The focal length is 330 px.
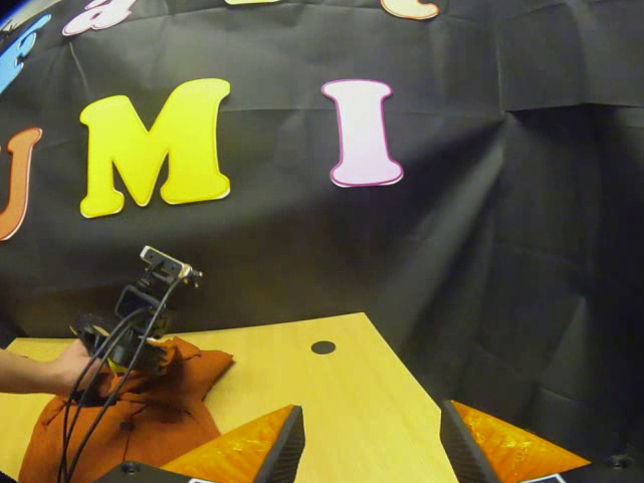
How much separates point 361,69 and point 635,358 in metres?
0.983

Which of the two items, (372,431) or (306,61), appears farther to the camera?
(306,61)

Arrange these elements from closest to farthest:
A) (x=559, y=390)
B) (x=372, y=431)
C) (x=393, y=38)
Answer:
(x=372, y=431)
(x=559, y=390)
(x=393, y=38)

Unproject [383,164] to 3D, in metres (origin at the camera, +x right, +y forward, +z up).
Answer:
(0.139, 0.729, 0.209)

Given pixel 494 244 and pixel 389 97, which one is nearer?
pixel 389 97

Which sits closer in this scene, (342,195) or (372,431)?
(372,431)

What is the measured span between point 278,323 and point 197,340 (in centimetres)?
21.3

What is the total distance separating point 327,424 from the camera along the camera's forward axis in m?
0.412

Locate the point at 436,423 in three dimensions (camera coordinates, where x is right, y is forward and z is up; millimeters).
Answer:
(164, 387, -309)

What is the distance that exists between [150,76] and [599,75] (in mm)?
1022

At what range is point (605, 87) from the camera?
412mm

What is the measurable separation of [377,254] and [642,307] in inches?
25.33

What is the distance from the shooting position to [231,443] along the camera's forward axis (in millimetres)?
101

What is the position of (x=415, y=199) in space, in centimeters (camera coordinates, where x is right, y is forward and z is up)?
(22.9, 77.0, 12.2)

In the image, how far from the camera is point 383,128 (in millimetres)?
714

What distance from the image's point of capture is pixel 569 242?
1.909 feet

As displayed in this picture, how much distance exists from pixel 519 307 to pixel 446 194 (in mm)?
398

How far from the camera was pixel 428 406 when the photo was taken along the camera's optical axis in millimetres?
433

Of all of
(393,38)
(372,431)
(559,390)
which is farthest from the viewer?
(393,38)

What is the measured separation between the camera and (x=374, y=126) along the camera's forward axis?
0.710 metres

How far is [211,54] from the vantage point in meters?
0.614

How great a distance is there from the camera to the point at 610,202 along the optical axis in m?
0.471

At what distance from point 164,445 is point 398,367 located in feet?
1.485
